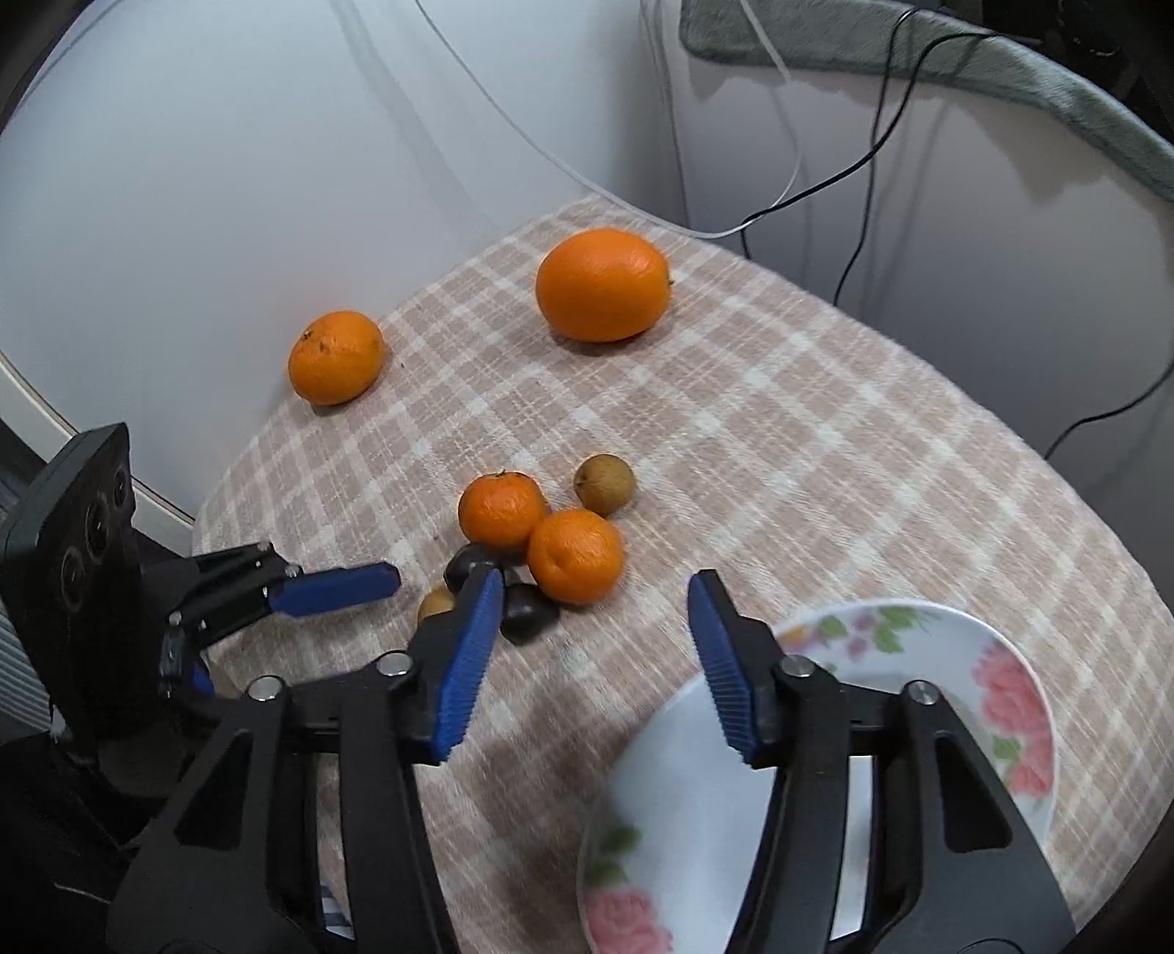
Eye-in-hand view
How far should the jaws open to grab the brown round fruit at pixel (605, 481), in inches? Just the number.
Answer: 1.0
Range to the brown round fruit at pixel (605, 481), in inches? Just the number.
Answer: 7.4
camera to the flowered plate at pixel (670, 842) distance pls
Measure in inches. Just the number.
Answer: 4.4
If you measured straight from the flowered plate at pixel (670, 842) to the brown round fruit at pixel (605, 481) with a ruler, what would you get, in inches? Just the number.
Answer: 5.7
